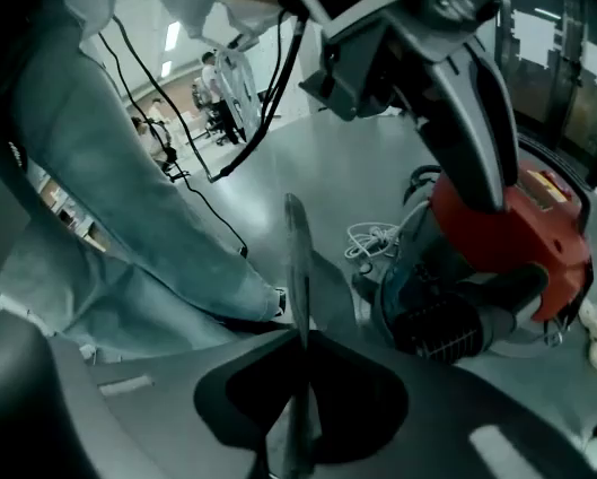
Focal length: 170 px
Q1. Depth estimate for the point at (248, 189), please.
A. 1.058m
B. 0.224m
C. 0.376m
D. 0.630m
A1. A. 1.058m

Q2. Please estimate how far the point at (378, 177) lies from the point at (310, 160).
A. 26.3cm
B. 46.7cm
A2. B. 46.7cm

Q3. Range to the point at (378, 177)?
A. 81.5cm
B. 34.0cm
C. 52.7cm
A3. A. 81.5cm

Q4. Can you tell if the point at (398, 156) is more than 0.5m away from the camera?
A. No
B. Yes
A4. B. Yes

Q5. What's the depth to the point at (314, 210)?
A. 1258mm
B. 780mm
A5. B. 780mm

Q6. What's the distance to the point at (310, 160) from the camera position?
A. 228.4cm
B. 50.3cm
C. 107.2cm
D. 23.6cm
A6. C. 107.2cm

